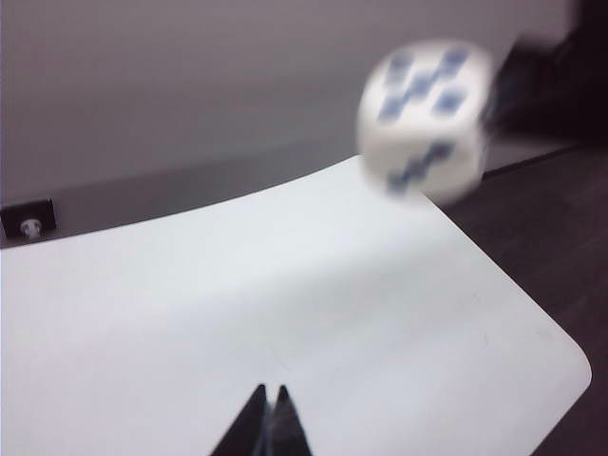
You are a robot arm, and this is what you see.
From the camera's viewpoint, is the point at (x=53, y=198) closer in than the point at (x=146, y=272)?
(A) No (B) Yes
A
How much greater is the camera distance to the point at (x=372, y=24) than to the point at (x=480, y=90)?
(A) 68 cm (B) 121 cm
A
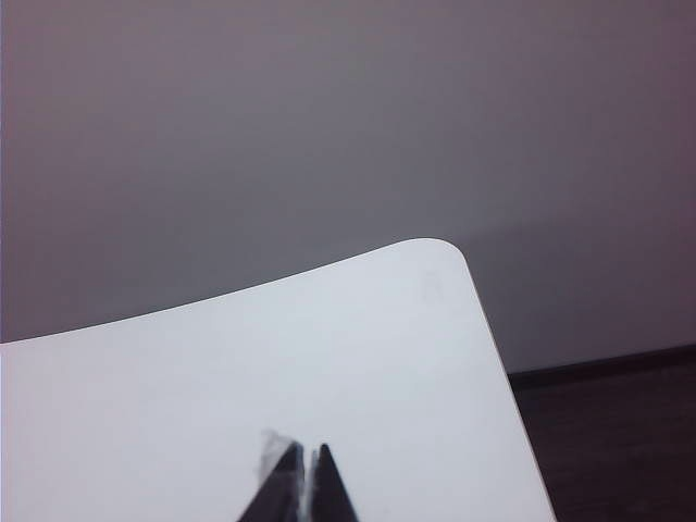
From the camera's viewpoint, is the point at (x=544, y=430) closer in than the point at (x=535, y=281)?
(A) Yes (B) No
B
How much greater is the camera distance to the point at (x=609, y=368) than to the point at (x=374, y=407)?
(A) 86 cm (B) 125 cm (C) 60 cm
A
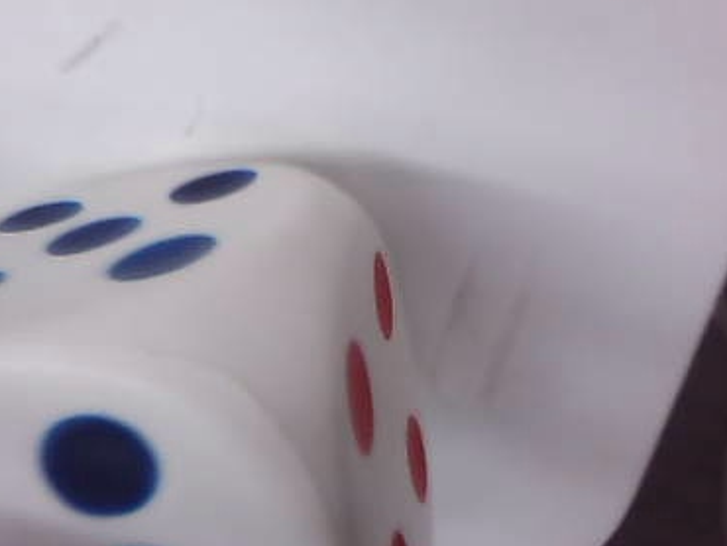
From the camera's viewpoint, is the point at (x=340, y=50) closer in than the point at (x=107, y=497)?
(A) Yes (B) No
B
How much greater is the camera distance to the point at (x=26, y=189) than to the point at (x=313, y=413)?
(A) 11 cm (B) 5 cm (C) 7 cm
C
